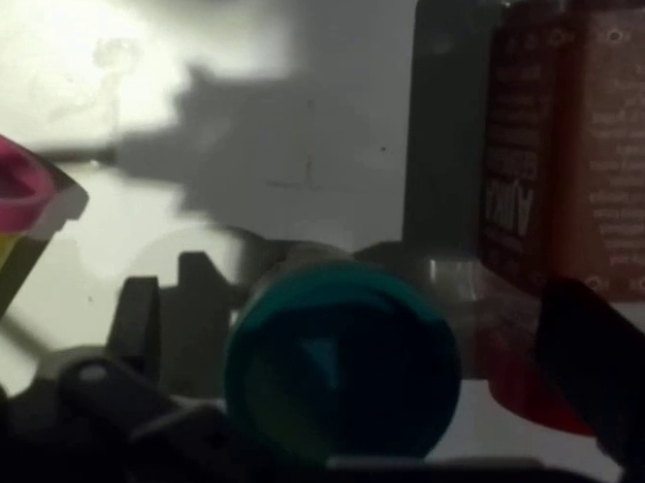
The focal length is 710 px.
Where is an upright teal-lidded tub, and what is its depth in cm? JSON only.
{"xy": [340, 355], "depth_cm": 15.6}
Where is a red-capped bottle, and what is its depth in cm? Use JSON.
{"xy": [622, 162], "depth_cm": 15.4}
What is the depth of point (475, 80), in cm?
19.4
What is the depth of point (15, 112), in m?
0.197
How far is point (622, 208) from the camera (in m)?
0.156
